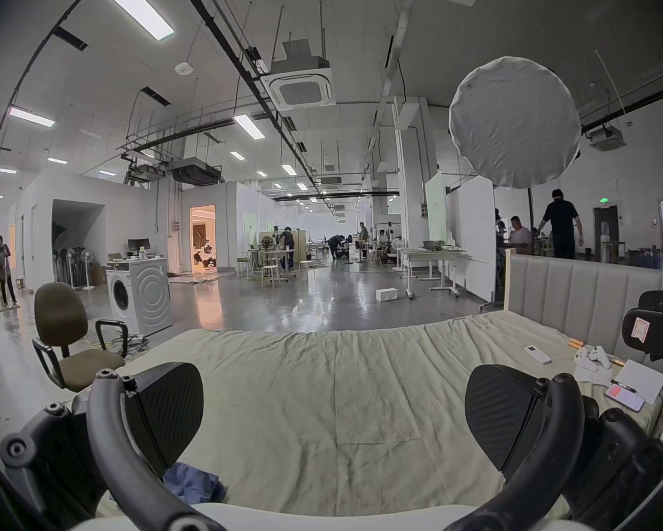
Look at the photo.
The surface at (174, 108) and the surface at (281, 323): which is further from the camera? Reply in plain English.
Of the surface at (174, 108) and the surface at (281, 323), the more distant from the viewpoint is the surface at (174, 108).

How far away from the viewer does the surface at (428, 325) sit? Measure in feet. Reply in plain English.
The estimated depth of the surface at (428, 325) from the camera is 3.9ft.

Find the depth of the surface at (345, 49). Measure in feet. Reply in plain English.
Along the camera's viewing axis, the surface at (345, 49) is 12.3ft out.

From the camera's point of view, is the surface at (387, 278) or the surface at (483, 196) farther away? Reply in plain English.
Of the surface at (483, 196) and the surface at (387, 278), the more distant from the viewpoint is the surface at (387, 278).

Distance of the surface at (472, 192) from the lens? Measure in feet. Reply in plain English.
The surface at (472, 192) sits 9.8ft from the camera.

Please compute the straight-line distance between the surface at (281, 323) and the surface at (345, 49). Measure in feet. Reply in plain English.
The Euclidean distance from the surface at (281, 323) to the surface at (345, 49) measures 18.5ft.

